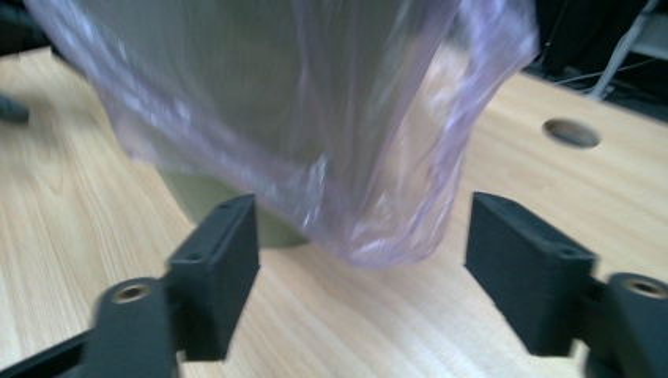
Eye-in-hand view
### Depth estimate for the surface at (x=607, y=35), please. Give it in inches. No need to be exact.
62 inches.

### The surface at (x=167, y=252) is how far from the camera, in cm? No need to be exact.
22 centimeters.

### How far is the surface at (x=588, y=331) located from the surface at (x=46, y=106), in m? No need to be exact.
0.47 meters.

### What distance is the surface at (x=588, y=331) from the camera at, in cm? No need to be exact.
7 centimeters.

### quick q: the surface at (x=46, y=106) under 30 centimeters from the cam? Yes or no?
No.

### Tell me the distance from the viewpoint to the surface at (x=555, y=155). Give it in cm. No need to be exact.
30 centimeters.

